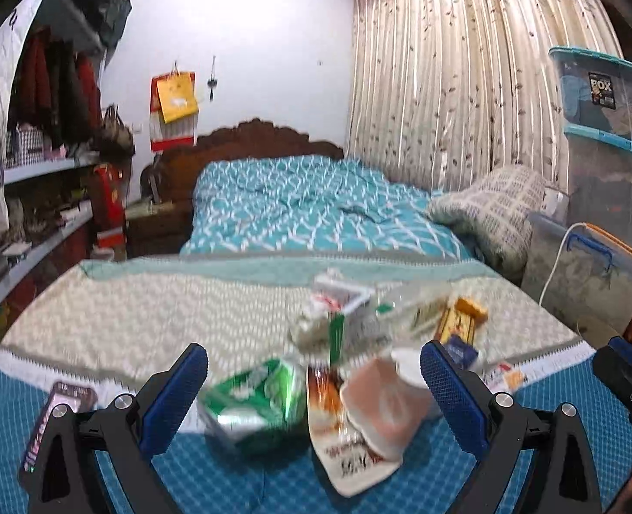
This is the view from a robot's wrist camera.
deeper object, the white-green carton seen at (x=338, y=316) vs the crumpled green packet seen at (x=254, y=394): the white-green carton
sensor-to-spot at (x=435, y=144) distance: 61.2 in
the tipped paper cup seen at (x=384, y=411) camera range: 6.7 in
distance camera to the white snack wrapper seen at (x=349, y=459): 6.0 in
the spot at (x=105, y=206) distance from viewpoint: 55.5 in
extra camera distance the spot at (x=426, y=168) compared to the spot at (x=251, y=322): 52.6 in
